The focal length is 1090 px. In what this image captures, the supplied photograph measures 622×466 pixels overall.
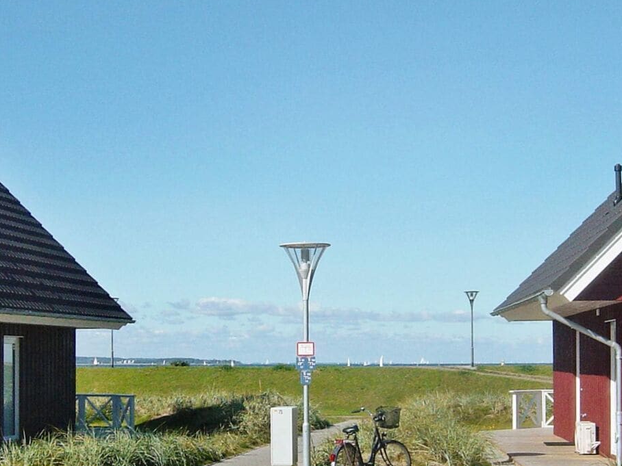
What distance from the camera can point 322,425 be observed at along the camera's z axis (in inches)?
1202

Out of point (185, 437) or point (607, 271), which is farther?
point (185, 437)

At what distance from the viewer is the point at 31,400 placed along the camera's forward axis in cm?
2424

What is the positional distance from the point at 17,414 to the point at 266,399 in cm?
818

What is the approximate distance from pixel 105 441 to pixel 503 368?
168 feet

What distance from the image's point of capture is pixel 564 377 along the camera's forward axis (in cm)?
2663

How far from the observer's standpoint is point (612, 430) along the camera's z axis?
66.8ft

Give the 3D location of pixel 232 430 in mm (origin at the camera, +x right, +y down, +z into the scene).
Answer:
(-1874, 4731, 25897)

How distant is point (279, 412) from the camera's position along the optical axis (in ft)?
57.6

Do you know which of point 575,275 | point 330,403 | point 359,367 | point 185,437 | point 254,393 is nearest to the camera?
point 575,275

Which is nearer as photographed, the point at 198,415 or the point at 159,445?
the point at 159,445

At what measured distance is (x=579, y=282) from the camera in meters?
17.6

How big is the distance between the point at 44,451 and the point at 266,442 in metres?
8.61

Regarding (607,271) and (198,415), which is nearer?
(607,271)

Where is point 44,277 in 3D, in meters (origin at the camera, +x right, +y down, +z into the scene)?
(-6.02, 1.01, 24.49)

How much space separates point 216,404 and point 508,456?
11176mm

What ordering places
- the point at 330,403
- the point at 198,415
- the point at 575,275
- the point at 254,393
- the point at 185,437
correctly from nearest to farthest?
the point at 575,275
the point at 185,437
the point at 198,415
the point at 254,393
the point at 330,403

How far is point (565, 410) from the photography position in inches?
1029

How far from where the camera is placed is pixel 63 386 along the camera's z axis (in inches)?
1019

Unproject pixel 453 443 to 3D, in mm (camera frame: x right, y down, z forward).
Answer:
(2336, 3451, 17789)

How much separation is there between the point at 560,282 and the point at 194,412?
13757 mm

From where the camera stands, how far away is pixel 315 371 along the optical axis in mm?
57925

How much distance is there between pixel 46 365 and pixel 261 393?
8.29m
